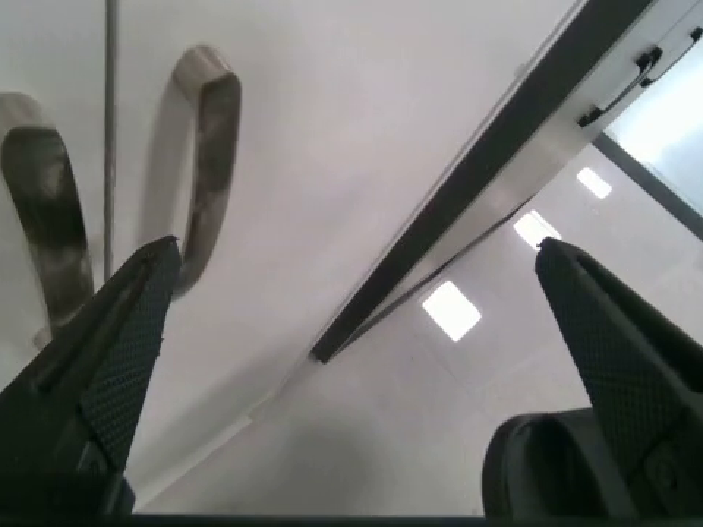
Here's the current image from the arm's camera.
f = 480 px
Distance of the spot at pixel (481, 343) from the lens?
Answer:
Close to 113.6 cm.
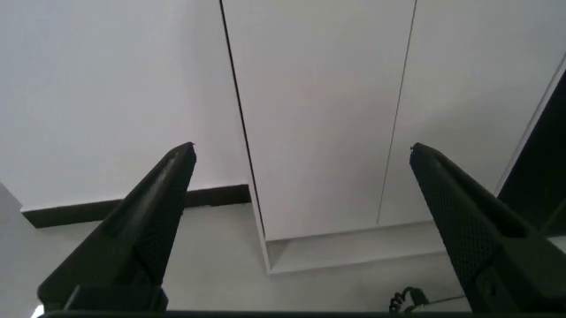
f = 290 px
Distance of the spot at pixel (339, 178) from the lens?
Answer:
Close to 43.0 cm.
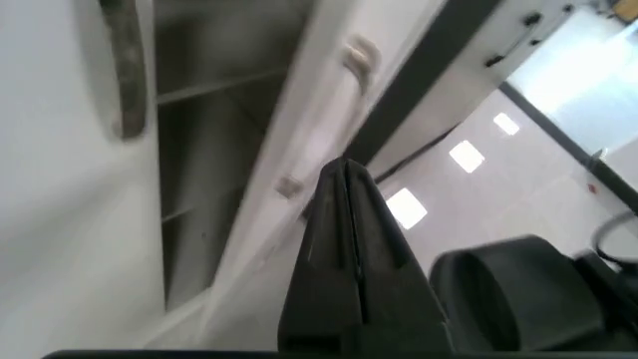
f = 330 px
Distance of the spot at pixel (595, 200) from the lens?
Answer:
Close to 169.9 cm.
